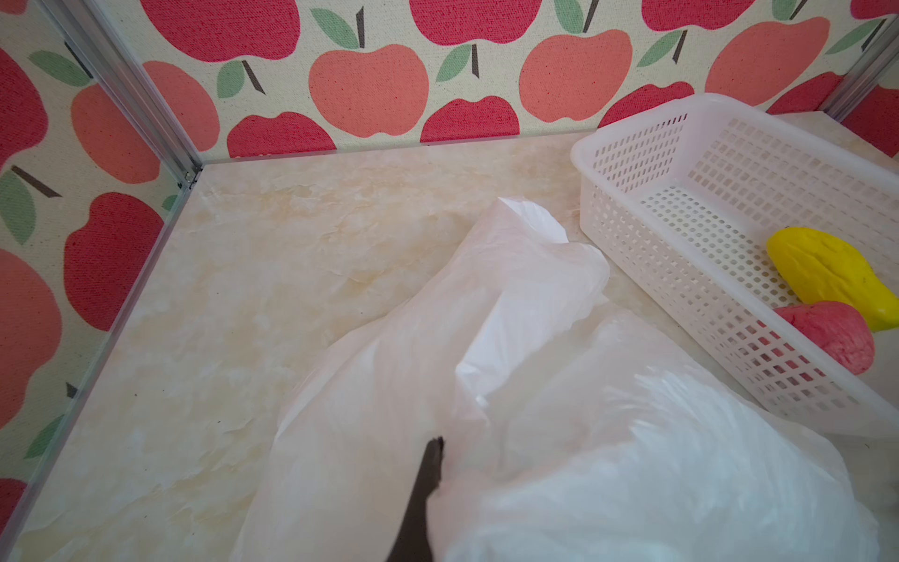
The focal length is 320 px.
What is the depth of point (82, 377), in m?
0.37
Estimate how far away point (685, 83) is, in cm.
56.1
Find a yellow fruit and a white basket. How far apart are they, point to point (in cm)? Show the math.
Yellow fruit: at (810, 266), depth ~ 33.3 cm
White basket: at (700, 174), depth ~ 43.2 cm
Gap across the image ~ 12.5 cm
Depth gap = 43.2 - 33.3 = 9.9 cm
Distance = sqrt(gap across the image**2 + depth gap**2) = sqrt(12.5**2 + 9.9**2) = 15.9 cm
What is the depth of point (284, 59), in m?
0.46
